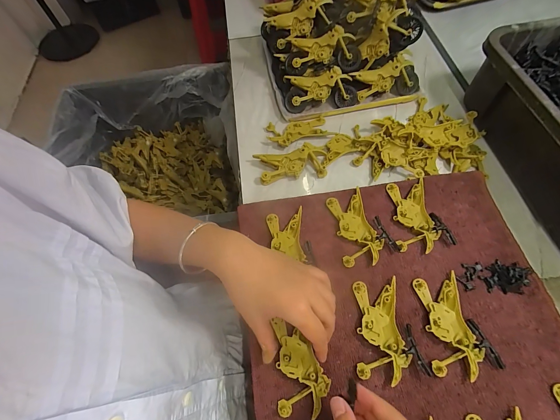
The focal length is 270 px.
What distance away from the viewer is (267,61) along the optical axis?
1.669 feet

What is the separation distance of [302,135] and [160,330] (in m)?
0.32

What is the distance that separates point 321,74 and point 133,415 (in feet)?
1.55

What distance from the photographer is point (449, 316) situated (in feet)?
0.95

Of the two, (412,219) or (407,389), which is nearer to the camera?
(407,389)

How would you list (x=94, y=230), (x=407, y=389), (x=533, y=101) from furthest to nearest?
(x=533, y=101) → (x=407, y=389) → (x=94, y=230)

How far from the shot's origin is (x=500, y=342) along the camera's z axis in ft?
0.92

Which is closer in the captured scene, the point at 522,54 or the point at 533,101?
the point at 533,101

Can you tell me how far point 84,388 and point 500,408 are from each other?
0.35 metres

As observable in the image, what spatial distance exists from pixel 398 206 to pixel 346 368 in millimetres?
205

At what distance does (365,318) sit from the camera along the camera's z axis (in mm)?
293

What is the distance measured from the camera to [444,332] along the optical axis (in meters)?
0.28

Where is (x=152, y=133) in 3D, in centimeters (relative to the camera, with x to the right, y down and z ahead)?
(-37.9, -22.9, 79.3)

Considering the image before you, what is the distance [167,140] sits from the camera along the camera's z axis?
30.99 inches

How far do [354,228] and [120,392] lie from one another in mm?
278

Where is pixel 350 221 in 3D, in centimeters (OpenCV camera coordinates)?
(9.1, 1.5, 34.6)

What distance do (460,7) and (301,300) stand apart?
686 mm

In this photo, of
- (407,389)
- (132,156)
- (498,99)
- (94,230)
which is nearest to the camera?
(94,230)

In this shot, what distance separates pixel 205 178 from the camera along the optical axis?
0.76 meters

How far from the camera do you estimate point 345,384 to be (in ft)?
0.88

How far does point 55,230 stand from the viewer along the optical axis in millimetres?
190

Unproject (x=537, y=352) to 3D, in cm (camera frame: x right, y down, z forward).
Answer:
(26.7, 14.8, 27.6)

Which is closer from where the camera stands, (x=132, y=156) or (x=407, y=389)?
(x=407, y=389)
